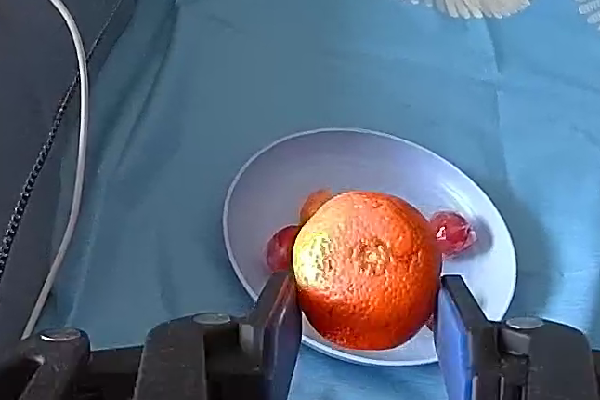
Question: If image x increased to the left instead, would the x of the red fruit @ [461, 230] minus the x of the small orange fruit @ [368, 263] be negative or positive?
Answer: negative

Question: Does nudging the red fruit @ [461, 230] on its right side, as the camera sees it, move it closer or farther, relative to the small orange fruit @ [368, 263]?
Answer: closer

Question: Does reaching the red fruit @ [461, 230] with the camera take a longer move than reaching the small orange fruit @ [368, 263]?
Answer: yes

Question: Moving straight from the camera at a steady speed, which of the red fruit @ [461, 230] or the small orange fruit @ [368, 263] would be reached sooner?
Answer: the small orange fruit

